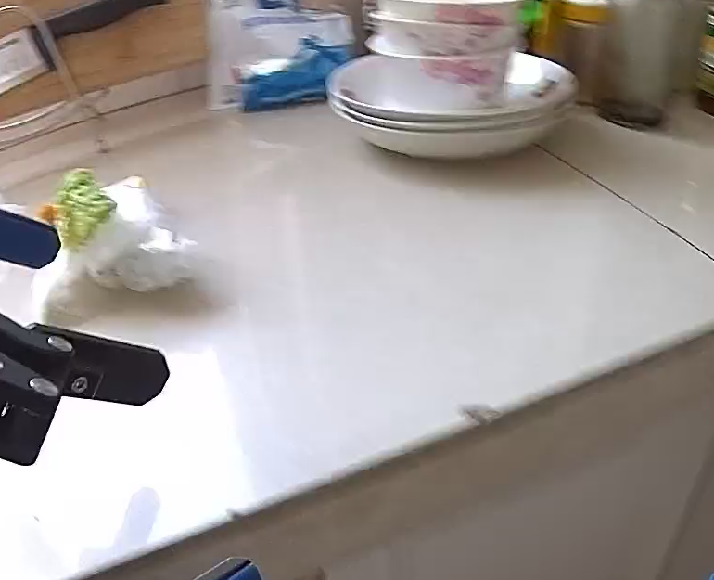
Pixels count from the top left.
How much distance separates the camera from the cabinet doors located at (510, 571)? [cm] I'd estimate 48.6 centimeters.
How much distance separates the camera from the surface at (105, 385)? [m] 0.201 meters, roughly.
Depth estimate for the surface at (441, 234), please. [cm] 40.4 centimeters from the camera.
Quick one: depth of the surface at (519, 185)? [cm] The depth is 45.6 centimeters.
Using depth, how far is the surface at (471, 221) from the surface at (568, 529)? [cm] I get 25.4 centimeters.
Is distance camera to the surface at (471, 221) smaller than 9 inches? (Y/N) N
